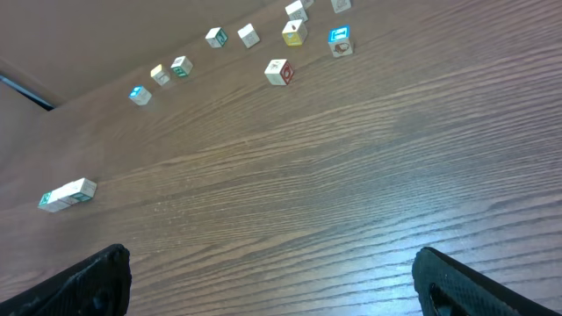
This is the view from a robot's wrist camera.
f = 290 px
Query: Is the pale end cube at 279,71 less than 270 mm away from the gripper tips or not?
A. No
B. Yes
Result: A
